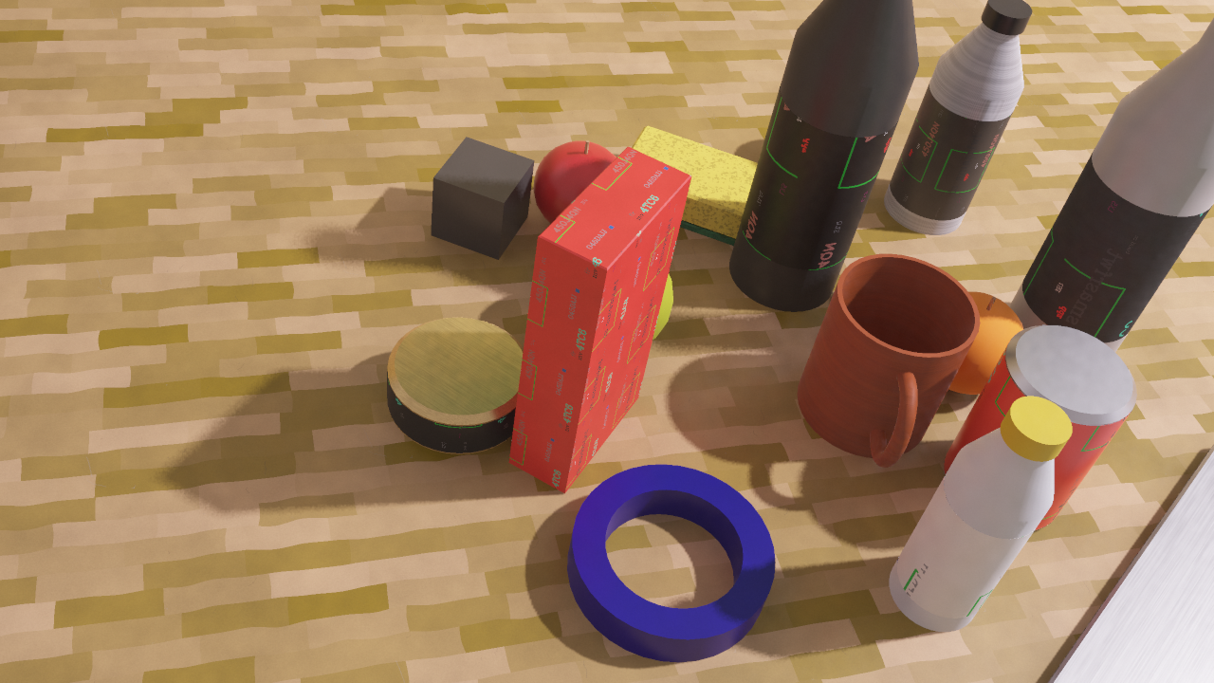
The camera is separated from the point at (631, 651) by 25 in.
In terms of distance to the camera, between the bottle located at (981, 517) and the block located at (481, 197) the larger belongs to the block.
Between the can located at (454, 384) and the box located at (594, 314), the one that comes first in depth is the box.
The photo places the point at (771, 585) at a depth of 25 in.
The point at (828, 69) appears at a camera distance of 27 in.
